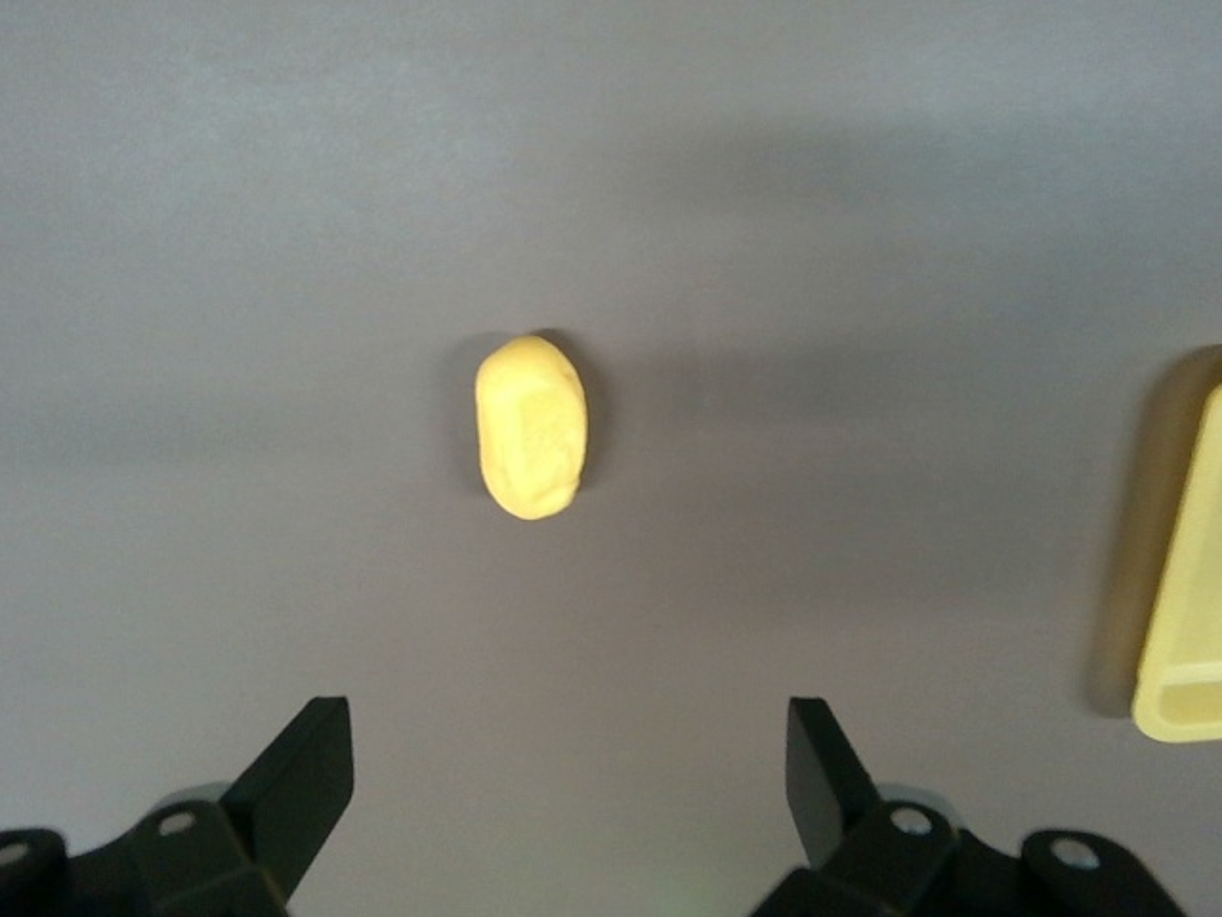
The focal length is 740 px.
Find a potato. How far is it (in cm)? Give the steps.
Position in the image: (529, 425)
Endpoints: (527, 335), (538, 518)
Size in the image = √((538 − 527)² + (518 − 335)²) = 183 px
Physical size ≈ 8.9 cm
Depth = focal length × physical size ÷ size in the image = 740 × 8.9 ÷ 183 = 36.0 cm
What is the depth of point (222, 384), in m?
0.39
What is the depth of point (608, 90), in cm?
33.6
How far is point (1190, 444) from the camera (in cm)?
41.3
